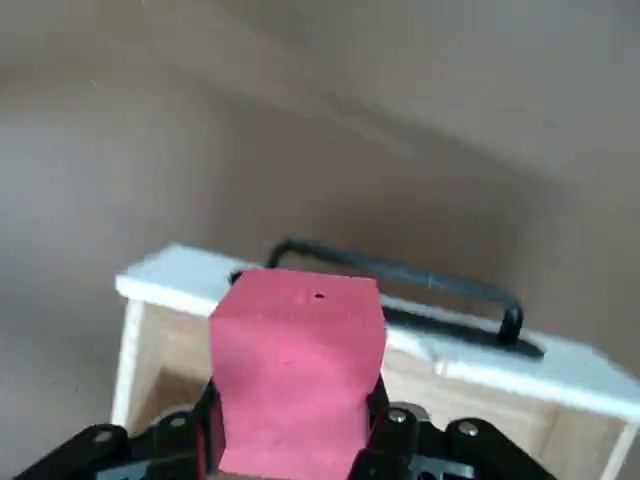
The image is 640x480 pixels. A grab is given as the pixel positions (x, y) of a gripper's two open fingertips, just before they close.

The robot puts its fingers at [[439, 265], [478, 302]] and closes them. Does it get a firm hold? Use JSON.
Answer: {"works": false, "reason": "slips"}

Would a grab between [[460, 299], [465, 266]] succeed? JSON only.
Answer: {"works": true}

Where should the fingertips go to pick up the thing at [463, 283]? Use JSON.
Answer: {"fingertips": [[452, 298], [461, 266]]}

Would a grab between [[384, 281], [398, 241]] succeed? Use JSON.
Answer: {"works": false, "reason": "off_balance"}

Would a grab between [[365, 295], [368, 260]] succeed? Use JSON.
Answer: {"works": false, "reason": "finger_hits_object"}

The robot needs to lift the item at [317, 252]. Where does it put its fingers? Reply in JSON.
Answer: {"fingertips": [[331, 266], [337, 232]]}

